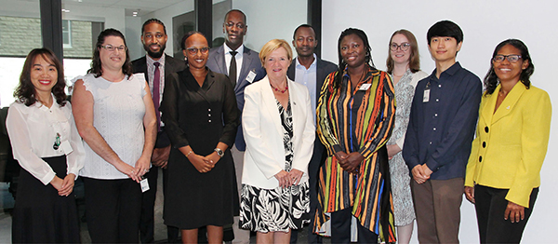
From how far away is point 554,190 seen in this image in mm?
2898

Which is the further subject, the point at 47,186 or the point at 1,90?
the point at 1,90

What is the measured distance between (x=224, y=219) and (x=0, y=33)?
241 centimetres

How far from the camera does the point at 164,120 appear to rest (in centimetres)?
284

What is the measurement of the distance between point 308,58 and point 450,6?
4.44 ft

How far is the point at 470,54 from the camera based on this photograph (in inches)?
131

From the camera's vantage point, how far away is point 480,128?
2646mm

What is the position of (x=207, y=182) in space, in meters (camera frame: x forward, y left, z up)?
(2.87, 0.53, -0.45)

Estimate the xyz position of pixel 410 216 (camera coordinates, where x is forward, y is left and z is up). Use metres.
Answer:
(3.05, -1.05, -0.75)

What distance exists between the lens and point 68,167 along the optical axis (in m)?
2.69

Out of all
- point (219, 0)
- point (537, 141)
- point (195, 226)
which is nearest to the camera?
point (537, 141)

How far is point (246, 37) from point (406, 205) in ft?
8.45

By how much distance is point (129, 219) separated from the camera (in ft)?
9.25

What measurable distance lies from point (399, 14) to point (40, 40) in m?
3.36

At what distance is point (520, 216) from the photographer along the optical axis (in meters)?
2.37

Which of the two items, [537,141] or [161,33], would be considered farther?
[161,33]

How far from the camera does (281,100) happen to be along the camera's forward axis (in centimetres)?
287

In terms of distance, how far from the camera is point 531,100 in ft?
7.82

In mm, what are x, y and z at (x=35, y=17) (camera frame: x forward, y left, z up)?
(3250, 2059, 886)

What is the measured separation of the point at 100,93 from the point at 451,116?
8.05ft

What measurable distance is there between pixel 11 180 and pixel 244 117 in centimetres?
211

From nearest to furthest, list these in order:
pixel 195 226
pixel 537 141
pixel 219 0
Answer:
pixel 537 141 < pixel 195 226 < pixel 219 0

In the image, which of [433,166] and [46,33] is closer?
[433,166]
